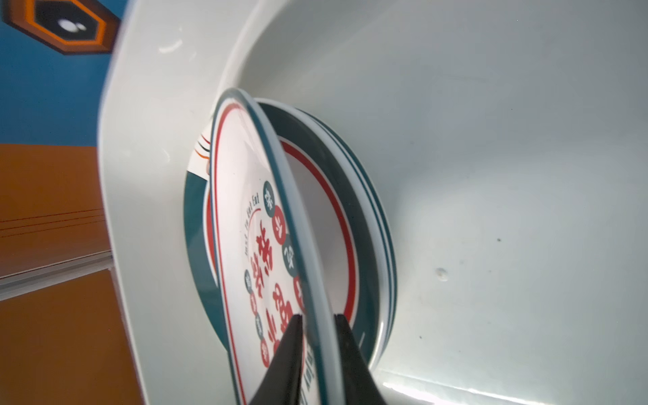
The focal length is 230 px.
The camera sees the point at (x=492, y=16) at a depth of 9.5 centimetres.
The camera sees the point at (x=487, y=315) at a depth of 11.2 centimetres.
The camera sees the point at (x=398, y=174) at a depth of 12.8 centimetres.
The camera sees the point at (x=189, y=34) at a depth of 12.2 centimetres.
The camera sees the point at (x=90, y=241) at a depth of 50.7 centimetres.
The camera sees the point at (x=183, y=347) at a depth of 21.3 centimetres.
